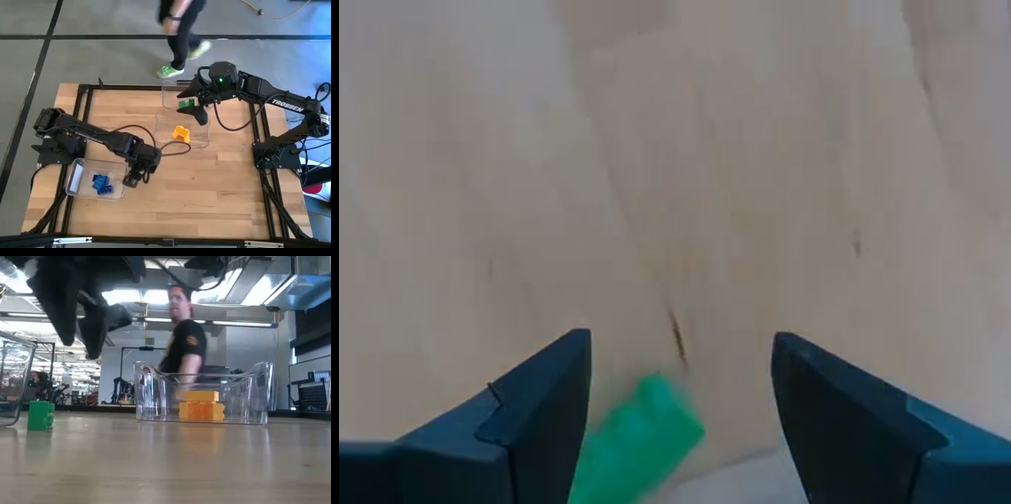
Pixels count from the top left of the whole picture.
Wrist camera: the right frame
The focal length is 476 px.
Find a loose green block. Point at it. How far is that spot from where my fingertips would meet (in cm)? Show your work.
Where the fingertips would meet: at (684, 351), depth: about 11.0 cm
Loose green block: at (638, 439), depth: about 20.2 cm
Forward = object depth - fingertip depth = 20.2 - 11.0 = 9.2 cm
Right of the fingertips: about -1.2 cm
Down from the fingertips: about 5.4 cm
Straight-line distance = sqrt(forward^2 + right^2 + down^2) = sqrt(9.2^2 + (-1.2)^2 + 5.4^2) = 10.7 cm
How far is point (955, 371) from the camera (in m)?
0.232
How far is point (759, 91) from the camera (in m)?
0.216
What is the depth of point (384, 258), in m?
0.199
